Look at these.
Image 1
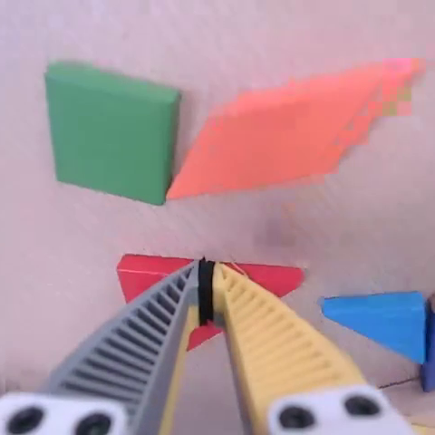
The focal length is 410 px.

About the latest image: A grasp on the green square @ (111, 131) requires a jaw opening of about 3.5 cm.
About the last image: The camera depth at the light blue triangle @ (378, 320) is 14.2 cm.
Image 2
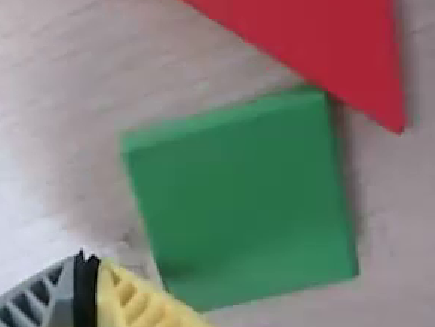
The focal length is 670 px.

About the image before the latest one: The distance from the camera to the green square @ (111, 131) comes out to 11.1 cm.
